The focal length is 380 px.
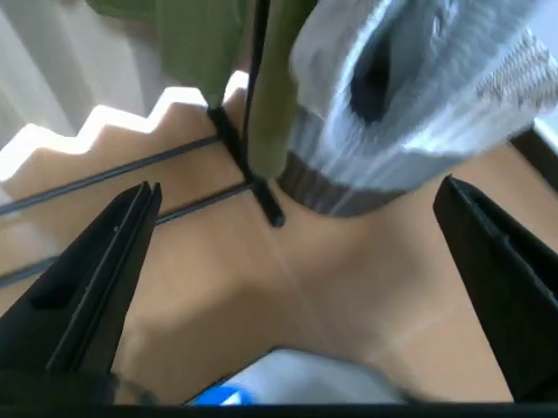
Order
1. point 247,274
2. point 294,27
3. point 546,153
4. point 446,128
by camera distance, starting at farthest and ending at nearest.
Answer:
1. point 546,153
2. point 247,274
3. point 446,128
4. point 294,27

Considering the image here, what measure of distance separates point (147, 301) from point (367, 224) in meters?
0.541

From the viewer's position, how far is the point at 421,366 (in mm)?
819

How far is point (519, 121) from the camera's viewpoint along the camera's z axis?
2.064 feet

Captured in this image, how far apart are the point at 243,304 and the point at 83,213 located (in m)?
0.423

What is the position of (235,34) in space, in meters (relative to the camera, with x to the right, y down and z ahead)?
(-0.058, -0.228, 0.494)

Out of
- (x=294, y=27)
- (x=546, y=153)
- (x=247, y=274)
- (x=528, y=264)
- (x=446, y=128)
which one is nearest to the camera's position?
(x=528, y=264)

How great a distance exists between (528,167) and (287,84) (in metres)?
0.935

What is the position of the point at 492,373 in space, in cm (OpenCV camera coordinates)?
(46.6, 36.1, 84.3)

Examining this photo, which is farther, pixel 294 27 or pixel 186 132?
pixel 186 132

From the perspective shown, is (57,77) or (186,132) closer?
(57,77)

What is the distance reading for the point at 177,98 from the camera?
1.017 metres

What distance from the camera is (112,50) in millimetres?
786

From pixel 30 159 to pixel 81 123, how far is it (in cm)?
14.7

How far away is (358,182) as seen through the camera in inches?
30.70

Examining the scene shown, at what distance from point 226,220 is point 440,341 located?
1.811 feet

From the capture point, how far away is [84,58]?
794mm

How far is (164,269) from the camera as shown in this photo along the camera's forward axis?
826 millimetres

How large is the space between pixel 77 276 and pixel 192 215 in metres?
0.801

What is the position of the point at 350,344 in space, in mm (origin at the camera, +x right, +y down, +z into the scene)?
(151, 289, 817)

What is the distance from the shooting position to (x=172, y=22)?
0.506 m

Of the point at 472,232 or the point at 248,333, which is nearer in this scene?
the point at 472,232

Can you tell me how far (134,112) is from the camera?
3.160 ft
